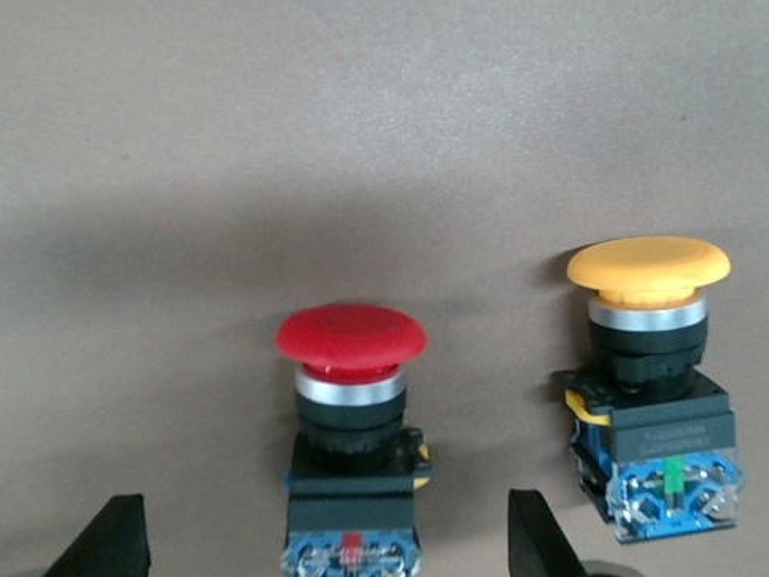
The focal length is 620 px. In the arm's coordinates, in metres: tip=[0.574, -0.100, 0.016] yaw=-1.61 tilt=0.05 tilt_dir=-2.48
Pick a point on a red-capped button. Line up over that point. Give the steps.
Red-capped button: pixel (348, 428)
Going straight down, the gripper lands at: (326, 502)
Gap right in the image ≈ 0.005 m
Gap up in the image ≈ 0.023 m
Image right, in the arm's axes = (cos(yaw), sin(yaw)) = (cos(-1.61), sin(-1.61)) = (-0.039, -0.999)
Image up, in the arm's axes = (-sin(yaw), cos(yaw)) = (0.999, -0.039)
Move = gap right × image right + gap up × image up = 0.005 × (-0.039, -0.999) + 0.023 × (0.999, -0.039) = (0.023, -0.006) m
New position = tip + move = (0.574, -0.100) + (0.023, -0.006) = (0.597, -0.106) m
Length of the move = √(0.023² + (-0.006)²) = 0.024 m
Already lined up (within 0.02 m)? 0.024 ≥ 0.02, so no
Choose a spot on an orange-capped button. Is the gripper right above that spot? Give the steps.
Orange-capped button: pixel (650, 380)
Going straight down, the gripper lands at: (326, 502)
Gap right in the image ≈ 0.082 m
Gap up in the image ≈ 0.034 m
Image right, in the arm's axes = (cos(yaw), sin(yaw)) = (cos(-1.61), sin(-1.61)) = (-0.039, -0.999)
Image up, in the arm's axes = (-sin(yaw), cos(yaw)) = (0.999, -0.039)
Move = gap right × image right + gap up × image up = 0.082 × (-0.039, -0.999) + 0.034 × (0.999, -0.039) = (0.031, -0.083) m
New position = tip + move = (0.574, -0.100) + (0.031, -0.083) = (0.605, -0.183) m
Length of the move = √(0.031² + (-0.083)²) = 0.089 m
Lined up (within 0.02 m)? 0.089 ≥ 0.02, so no
